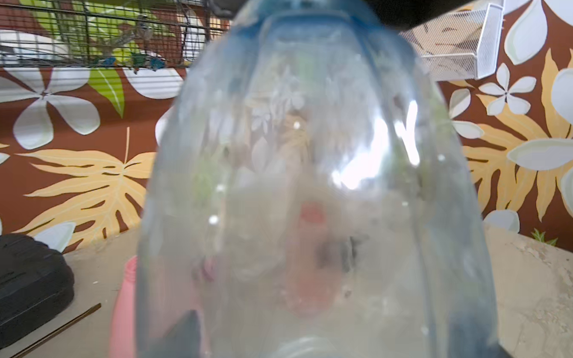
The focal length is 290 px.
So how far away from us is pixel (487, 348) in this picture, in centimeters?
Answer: 7.0 cm.
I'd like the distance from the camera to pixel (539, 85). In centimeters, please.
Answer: 47.7 cm.
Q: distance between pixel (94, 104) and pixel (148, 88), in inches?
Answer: 3.4 in.
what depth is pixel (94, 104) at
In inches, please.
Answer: 20.2 in.
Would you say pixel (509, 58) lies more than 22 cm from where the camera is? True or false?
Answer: True.
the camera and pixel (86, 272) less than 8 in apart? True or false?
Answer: False.
